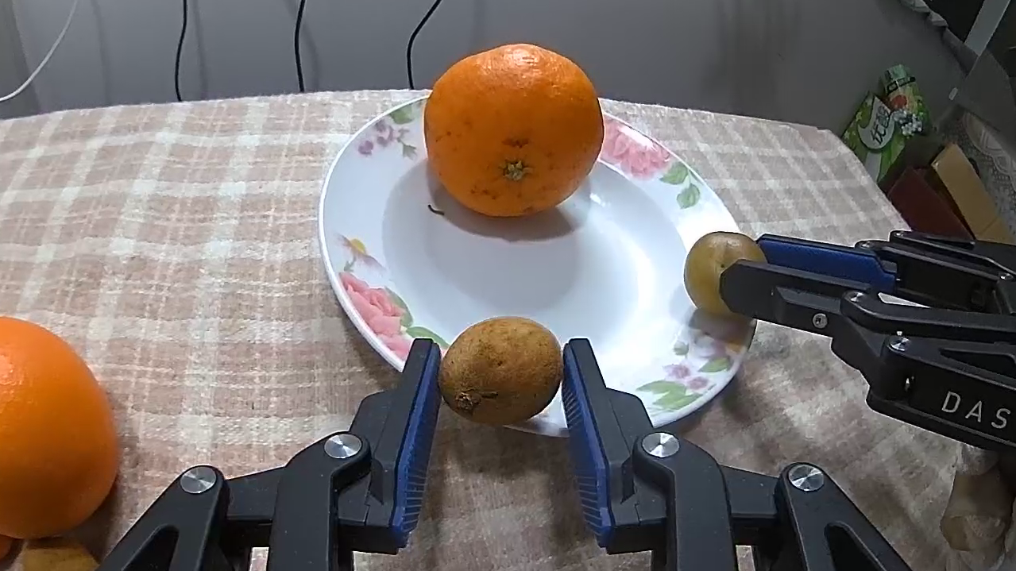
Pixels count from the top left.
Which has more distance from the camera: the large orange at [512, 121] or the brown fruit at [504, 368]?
large orange
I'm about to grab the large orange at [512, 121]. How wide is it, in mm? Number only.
71
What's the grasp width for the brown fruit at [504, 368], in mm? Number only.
28
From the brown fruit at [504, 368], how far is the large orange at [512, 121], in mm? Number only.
98
